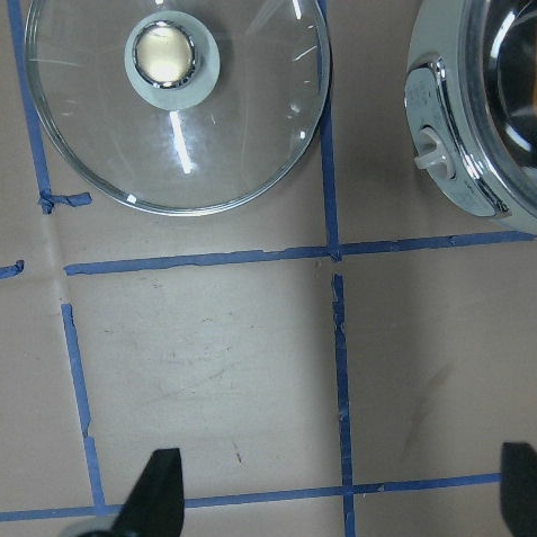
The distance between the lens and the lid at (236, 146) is 0.44m.
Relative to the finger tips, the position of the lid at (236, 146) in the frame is higher.
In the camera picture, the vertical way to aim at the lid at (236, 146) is up.
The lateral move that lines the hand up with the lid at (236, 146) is 0.06m to the left.
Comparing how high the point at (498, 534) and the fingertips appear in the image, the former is lower.
